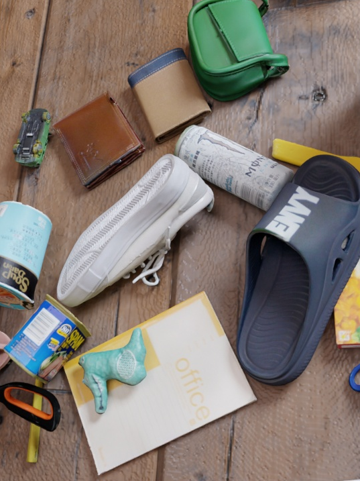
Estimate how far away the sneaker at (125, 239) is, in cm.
77.5
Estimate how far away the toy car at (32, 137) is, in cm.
90.4
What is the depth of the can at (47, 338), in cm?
74.3
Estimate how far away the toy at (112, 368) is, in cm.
73.8
